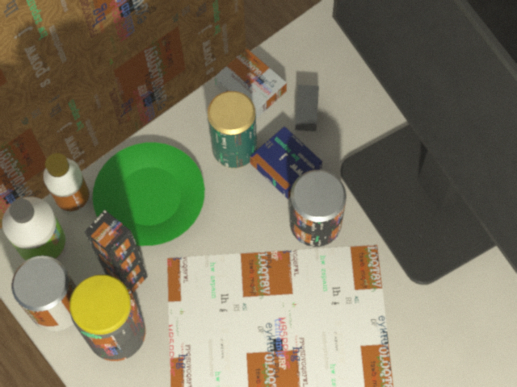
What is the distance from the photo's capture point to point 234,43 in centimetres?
228.5

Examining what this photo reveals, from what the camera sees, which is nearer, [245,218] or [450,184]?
[450,184]

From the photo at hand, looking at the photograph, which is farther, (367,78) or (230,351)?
(367,78)

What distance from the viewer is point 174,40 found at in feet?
6.847

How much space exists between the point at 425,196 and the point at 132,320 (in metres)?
0.459

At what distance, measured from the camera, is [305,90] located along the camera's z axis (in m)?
1.481

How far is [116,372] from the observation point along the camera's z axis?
4.426ft

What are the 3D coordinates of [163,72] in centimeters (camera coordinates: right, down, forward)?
(-20.5, -26.2, 216.0)

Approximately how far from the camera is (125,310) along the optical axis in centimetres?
122.9

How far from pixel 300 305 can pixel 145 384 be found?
23.6cm

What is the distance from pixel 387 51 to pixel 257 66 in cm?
27.4

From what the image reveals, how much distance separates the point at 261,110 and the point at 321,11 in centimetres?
20.3

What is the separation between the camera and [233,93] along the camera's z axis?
1372 millimetres

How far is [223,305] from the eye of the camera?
138.3 cm

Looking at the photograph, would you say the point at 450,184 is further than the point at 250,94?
No

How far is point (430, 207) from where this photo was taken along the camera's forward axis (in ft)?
4.671

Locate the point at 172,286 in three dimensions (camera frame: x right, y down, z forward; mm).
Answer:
(-120, 130, 1394)
